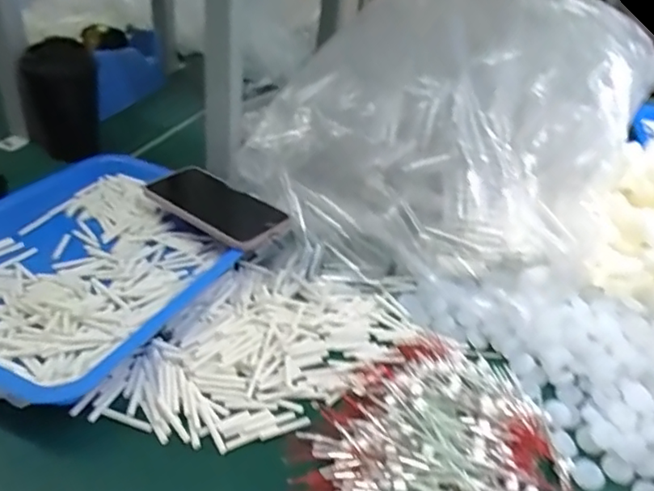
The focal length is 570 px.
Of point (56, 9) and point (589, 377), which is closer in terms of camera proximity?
point (589, 377)

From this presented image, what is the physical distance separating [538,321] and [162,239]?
1.223 ft

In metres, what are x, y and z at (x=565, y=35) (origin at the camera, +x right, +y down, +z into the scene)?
(0.278, -0.244, 0.673)

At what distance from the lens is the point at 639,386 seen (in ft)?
1.538

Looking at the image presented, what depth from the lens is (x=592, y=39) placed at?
694mm

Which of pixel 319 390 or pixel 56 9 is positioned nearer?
pixel 319 390

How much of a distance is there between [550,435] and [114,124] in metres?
0.655

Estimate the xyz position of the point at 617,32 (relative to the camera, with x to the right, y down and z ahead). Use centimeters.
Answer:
(36.3, -26.6, 72.3)

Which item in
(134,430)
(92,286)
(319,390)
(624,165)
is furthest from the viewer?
(624,165)

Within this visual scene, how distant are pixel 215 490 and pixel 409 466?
0.137 metres

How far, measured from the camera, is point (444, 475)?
0.390 m

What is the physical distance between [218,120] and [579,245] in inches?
15.49

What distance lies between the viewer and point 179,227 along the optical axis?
0.614 m

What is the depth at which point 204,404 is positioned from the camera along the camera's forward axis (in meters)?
0.435

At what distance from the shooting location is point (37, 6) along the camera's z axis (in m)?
0.797

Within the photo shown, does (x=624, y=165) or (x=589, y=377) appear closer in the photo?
(x=589, y=377)

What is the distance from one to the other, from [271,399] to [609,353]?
0.937 feet

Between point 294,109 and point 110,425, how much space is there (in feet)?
1.139

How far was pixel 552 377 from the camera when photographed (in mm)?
500

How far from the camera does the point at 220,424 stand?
426 millimetres

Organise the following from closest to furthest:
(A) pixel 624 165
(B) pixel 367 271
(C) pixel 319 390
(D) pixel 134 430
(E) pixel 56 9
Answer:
(D) pixel 134 430 < (C) pixel 319 390 < (B) pixel 367 271 < (A) pixel 624 165 < (E) pixel 56 9

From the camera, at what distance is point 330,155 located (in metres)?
0.610

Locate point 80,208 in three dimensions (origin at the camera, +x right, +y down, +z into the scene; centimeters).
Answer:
(-26.6, -4.0, 61.1)
